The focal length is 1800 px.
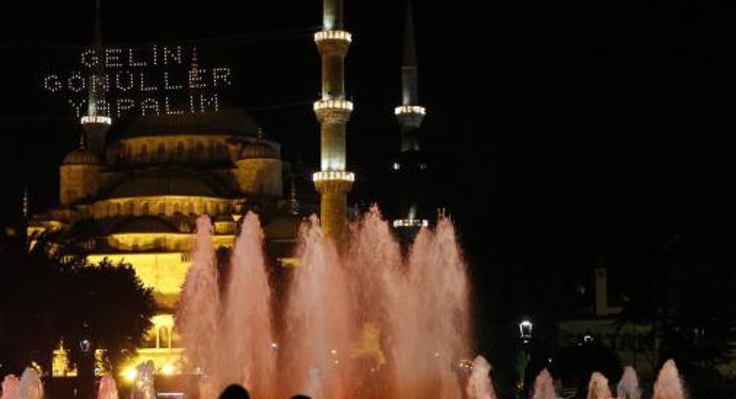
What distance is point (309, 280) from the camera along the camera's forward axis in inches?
1510

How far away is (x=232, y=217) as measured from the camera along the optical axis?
2424 inches

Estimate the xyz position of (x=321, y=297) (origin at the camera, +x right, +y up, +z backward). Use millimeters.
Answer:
(-936, -1974, -36162)

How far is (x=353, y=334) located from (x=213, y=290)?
135 inches

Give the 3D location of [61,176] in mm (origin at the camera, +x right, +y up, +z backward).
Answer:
(-10764, 794, -63491)

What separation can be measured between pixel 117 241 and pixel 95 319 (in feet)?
46.5

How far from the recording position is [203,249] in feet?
162

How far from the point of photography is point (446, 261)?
35824mm

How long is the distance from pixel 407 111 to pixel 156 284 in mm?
12633

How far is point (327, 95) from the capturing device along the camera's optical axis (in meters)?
42.5

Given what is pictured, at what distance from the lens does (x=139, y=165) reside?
6418 cm

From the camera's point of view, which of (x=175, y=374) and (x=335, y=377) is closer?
(x=335, y=377)

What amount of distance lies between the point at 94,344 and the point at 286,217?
15130 millimetres

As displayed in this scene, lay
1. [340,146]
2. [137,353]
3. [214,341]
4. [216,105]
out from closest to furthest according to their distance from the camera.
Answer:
[214,341], [340,146], [137,353], [216,105]

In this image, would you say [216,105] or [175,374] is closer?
[175,374]

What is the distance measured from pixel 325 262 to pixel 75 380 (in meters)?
7.60

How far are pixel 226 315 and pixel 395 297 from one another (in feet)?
11.7

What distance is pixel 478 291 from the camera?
40.6 meters

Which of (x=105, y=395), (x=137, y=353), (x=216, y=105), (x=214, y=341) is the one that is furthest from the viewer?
(x=216, y=105)

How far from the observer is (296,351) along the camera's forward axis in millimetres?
36832

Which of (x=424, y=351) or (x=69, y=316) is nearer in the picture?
(x=424, y=351)

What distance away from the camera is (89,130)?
6405 cm

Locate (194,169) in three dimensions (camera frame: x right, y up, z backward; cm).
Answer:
(-612, 105, -6367)
